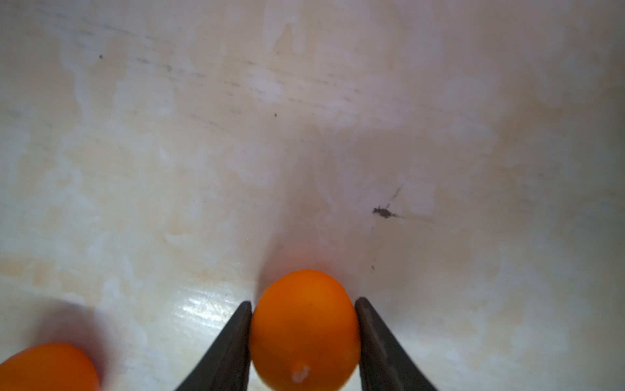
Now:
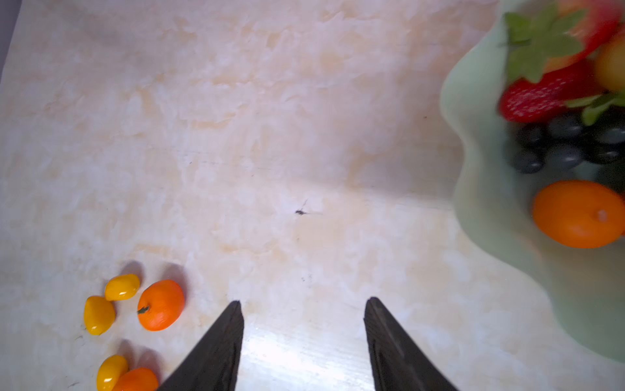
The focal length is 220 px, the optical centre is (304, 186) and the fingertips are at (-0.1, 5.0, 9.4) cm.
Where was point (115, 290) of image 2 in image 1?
out of view
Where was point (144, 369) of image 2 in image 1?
out of view
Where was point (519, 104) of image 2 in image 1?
out of view
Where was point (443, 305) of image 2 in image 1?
out of view
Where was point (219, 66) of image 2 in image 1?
out of view
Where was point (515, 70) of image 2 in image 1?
out of view
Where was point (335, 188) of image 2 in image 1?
[464, 168]
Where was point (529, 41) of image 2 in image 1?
out of view
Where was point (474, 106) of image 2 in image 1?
out of view
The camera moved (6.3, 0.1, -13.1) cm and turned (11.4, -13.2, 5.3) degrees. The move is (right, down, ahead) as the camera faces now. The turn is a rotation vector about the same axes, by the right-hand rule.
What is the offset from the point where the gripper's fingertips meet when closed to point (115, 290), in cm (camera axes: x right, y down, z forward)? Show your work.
Same point in image 1: out of view, so can't triangulate
Estimated depth ≈ 23.4 cm
Right of the camera ≈ -20.1 cm
Down from the camera ≈ 10.5 cm
From the fingertips = (right, down, depth) - fingertips = (-20.1, 10.5, 23.4) - (-0.1, 5.0, 9.4) = (-20.0, 5.5, 14.0) cm
Between the fingers? no
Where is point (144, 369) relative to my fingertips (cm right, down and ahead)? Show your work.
Same point in image 1: out of view, so can't triangulate
Estimated depth ≈ 22.8 cm
Right of the camera ≈ -16.6 cm
Down from the camera ≈ 18.0 cm
From the fingertips = (right, down, depth) - fingertips = (-16.6, 18.0, 22.8) - (-0.1, 5.0, 9.4) = (-16.5, 13.0, 13.4) cm
Between the fingers? no
